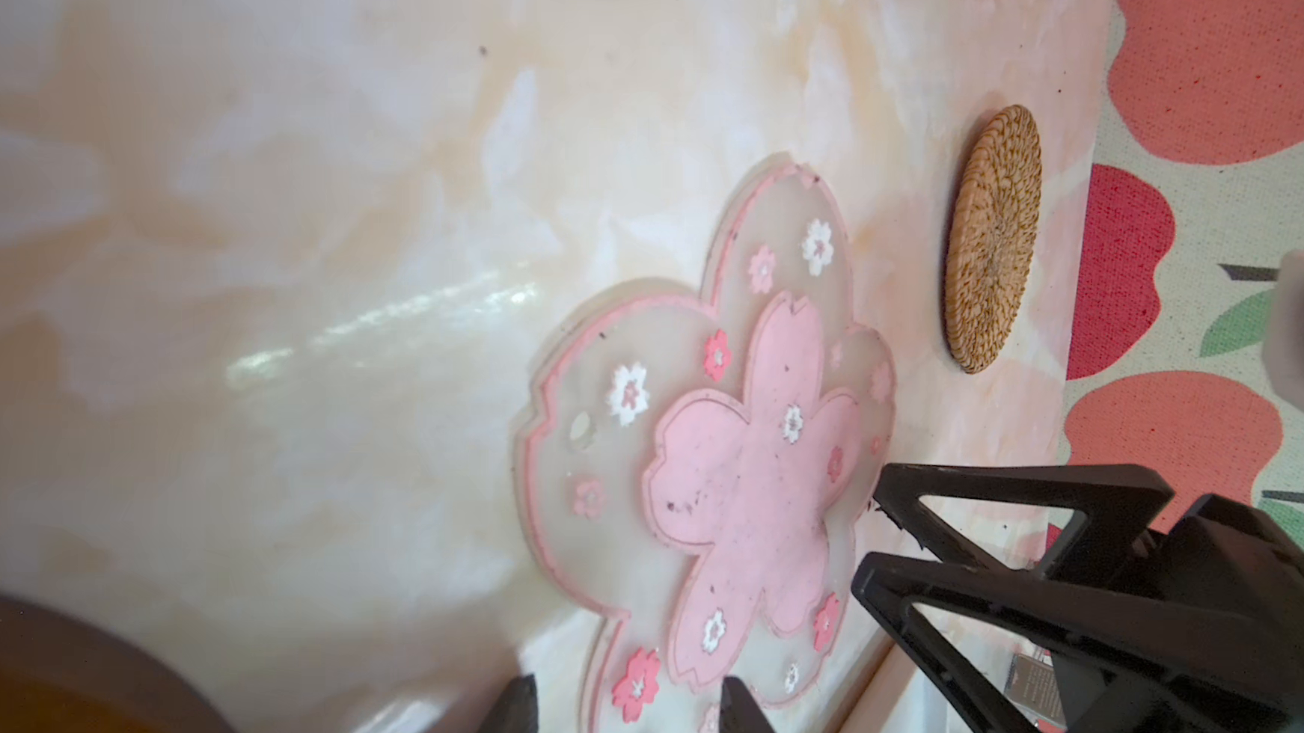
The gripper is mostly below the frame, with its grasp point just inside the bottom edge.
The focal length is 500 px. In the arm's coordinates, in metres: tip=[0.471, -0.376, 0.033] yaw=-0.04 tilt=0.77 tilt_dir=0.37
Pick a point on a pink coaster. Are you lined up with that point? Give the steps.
Pink coaster: at (704, 439)
Spot straight below the gripper: (584, 661)
Offset right in the image ≈ 0.035 m
Offset up in the image ≈ 0.040 m
Image right, in the arm's axes = (cos(yaw), sin(yaw)) = (cos(-0.04), sin(-0.04)) = (0.999, -0.040)
Image up, in the arm's axes = (-sin(yaw), cos(yaw)) = (0.040, 0.999)
Move = offset right × image right + offset up × image up = 0.035 × (0.999, -0.040) + 0.040 × (0.040, 0.999) = (0.037, 0.039) m
Goal = tip + move = (0.471, -0.376) + (0.037, 0.039) = (0.508, -0.337) m
Distance to move = √(0.037² + 0.039²) = 0.054 m
Lined up (within 0.02 m)? 0.054 ≥ 0.02, so no
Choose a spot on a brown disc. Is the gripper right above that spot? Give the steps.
Brown disc: at (998, 203)
Spot straight below the gripper: (584, 661)
Offset right in the image ≈ 0.219 m
Offset up in the image ≈ 0.111 m
Image right, in the arm's axes = (cos(yaw), sin(yaw)) = (cos(-0.04), sin(-0.04)) = (0.999, -0.040)
Image up, in the arm's axes = (-sin(yaw), cos(yaw)) = (0.040, 0.999)
Move = offset right × image right + offset up × image up = 0.219 × (0.999, -0.040) + 0.111 × (0.040, 0.999) = (0.223, 0.102) m
Goal = tip + move = (0.471, -0.376) + (0.223, 0.102) = (0.694, -0.274) m
Distance to move = √(0.223² + 0.102²) = 0.245 m
Lined up (within 0.02 m)? 0.245 ≥ 0.02, so no
